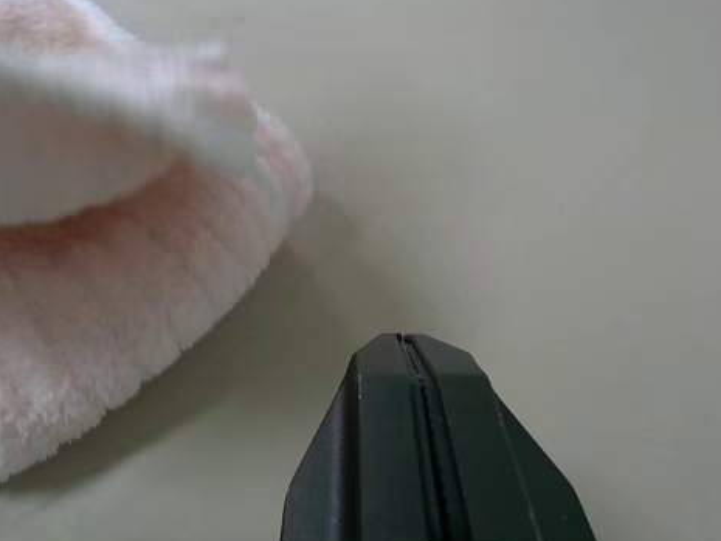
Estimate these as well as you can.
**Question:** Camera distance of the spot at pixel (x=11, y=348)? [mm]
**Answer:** 103 mm or so.

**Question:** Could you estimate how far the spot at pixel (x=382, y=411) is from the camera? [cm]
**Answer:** I'd estimate 6.8 cm.

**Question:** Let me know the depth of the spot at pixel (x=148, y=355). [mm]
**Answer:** I'd estimate 111 mm.

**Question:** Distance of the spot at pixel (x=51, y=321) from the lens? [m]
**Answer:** That's 0.105 m.

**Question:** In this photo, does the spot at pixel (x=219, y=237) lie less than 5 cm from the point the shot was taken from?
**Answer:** no

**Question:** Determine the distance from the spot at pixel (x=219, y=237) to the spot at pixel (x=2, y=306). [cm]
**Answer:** It comes to 4.0 cm.

